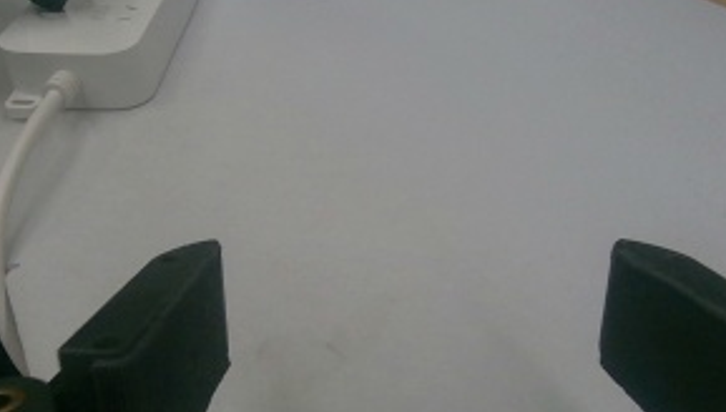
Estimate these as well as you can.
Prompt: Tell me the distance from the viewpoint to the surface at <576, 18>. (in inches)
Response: Approximately 16.0 in.

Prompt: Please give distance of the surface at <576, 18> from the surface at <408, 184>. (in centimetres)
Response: They're about 24.2 cm apart.

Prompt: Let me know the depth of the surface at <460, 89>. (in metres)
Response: It's roughly 0.316 m from the lens.

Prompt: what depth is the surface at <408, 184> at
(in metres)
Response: The camera is 0.249 m from the surface at <408, 184>.

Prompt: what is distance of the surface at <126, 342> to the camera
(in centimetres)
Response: About 6.6 cm from the camera.

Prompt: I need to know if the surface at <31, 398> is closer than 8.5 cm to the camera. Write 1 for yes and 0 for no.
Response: 1

